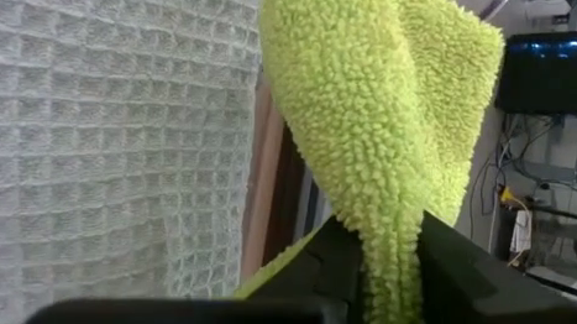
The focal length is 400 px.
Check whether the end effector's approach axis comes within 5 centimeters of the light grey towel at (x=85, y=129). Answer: No.
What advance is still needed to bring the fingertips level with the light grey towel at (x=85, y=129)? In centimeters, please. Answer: 3.3 centimeters ahead.
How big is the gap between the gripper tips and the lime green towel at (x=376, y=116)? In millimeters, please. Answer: That's about 35 millimeters.
